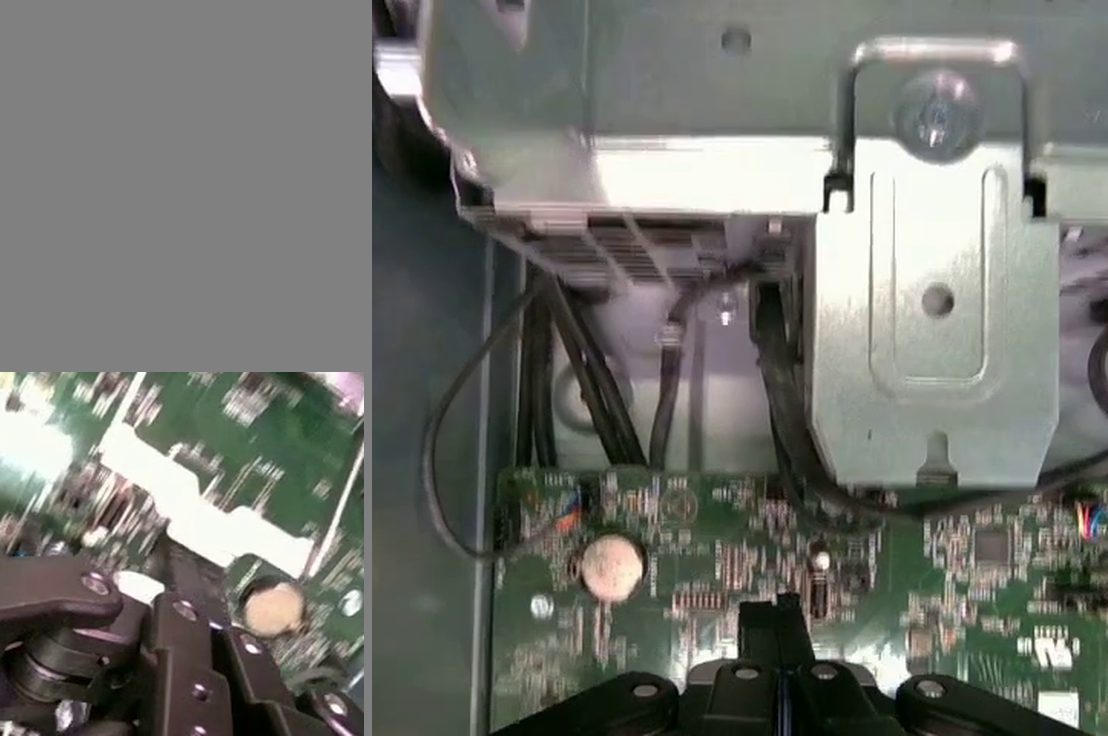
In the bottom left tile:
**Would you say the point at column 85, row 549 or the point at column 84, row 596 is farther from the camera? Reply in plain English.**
I think the point at column 85, row 549.

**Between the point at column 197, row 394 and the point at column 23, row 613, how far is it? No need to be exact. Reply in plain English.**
Looks like 0.10 m.

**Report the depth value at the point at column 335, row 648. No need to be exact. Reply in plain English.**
Roughly 0.22 m.

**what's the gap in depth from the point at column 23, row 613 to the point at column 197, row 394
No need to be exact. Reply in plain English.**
By about 0.08 m.

